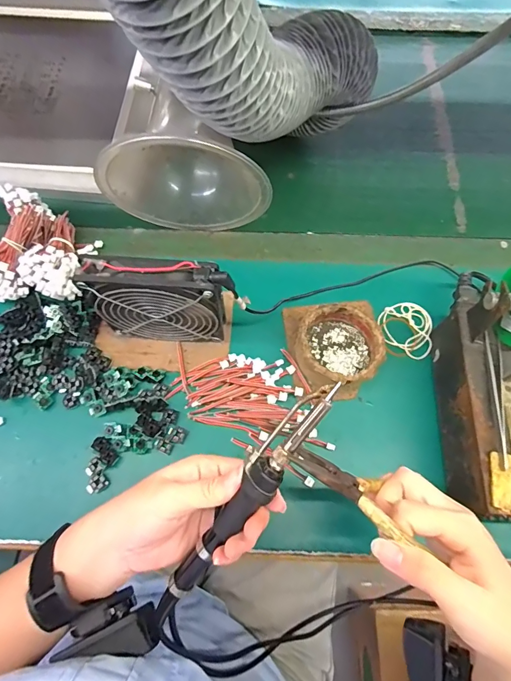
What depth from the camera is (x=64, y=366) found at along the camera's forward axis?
41.0 cm

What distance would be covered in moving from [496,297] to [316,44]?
11.19 inches

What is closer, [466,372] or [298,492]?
[466,372]

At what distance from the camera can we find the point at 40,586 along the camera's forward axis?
10.74 inches

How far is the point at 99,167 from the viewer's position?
0.374m

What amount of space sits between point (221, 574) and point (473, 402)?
39.4cm

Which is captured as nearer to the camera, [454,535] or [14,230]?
[454,535]

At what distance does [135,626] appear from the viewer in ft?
0.928

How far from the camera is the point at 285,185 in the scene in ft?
1.687

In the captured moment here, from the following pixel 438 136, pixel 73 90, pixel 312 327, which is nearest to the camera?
pixel 312 327

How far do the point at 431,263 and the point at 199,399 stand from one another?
12.37 inches

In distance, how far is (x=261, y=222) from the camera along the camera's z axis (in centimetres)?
48.7

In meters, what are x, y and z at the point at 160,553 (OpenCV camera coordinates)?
(-0.066, 0.148, 0.278)

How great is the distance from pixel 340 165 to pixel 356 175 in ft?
0.086

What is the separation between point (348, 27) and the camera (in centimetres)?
37.7

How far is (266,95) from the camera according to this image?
12.18 inches

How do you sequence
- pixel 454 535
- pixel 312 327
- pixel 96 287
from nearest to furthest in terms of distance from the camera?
1. pixel 454 535
2. pixel 96 287
3. pixel 312 327

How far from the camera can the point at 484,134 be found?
21.83 inches

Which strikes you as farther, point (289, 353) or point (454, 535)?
point (289, 353)

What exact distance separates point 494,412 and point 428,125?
0.426m

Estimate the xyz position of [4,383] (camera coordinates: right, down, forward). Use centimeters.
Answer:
(-25.6, 4.3, 40.1)

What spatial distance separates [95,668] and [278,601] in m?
0.303

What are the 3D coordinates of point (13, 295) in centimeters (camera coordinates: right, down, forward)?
(-26.0, -4.9, 42.0)
